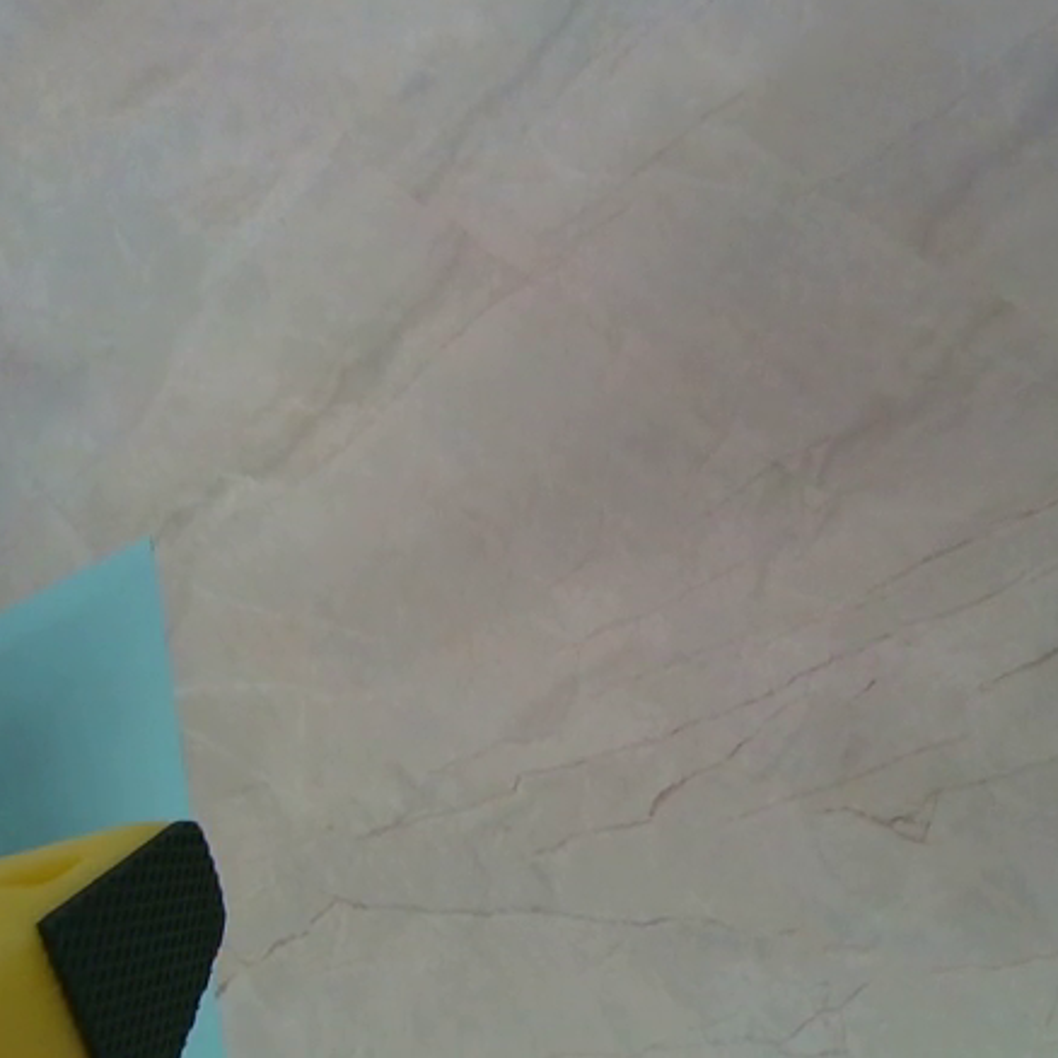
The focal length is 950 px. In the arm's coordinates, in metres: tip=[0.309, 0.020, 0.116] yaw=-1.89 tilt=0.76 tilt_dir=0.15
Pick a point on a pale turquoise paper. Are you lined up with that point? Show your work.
Pale turquoise paper: pixel (39, 737)
Where the gripper would land if lowered vertically: (886, 785)
Error right in the image ~ -0.259 m
Error up in the image ~ 0.007 m
Image right, in the arm's axes = (cos(yaw), sin(yaw)) = (cos(-1.89), sin(-1.89)) = (-0.314, -0.949)
Image up, in the arm's axes = (-sin(yaw), cos(yaw)) = (0.949, -0.314)
Move = error right * image right + error up * image up = -0.259 * (-0.314, -0.949) + 0.007 * (0.949, -0.314) = (0.088, 0.244) m
New position = tip + move = (0.309, 0.020) + (0.088, 0.244) = (0.397, 0.264) m
Distance to move = sqrt(0.088**2 + 0.244**2) = 0.259 m
Lined up (within 0.02 m)? 0.259 >= 0.02, so no
